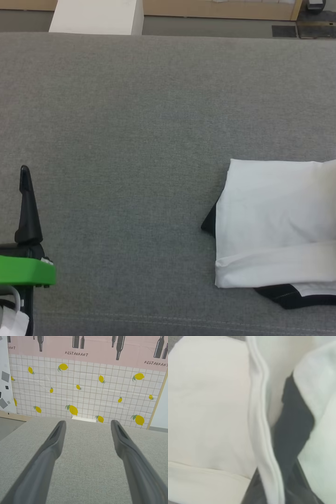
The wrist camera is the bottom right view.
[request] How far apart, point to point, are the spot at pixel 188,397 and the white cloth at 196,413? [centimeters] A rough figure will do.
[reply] 2 cm
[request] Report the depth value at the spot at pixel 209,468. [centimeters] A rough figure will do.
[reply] 20 cm
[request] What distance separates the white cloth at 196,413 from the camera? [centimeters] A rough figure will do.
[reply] 21 cm
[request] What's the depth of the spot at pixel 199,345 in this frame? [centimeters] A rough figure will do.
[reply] 22 cm
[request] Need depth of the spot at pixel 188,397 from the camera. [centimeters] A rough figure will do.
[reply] 21 cm
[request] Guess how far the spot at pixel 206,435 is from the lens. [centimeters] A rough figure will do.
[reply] 20 cm
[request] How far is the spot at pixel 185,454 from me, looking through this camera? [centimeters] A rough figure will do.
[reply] 21 cm
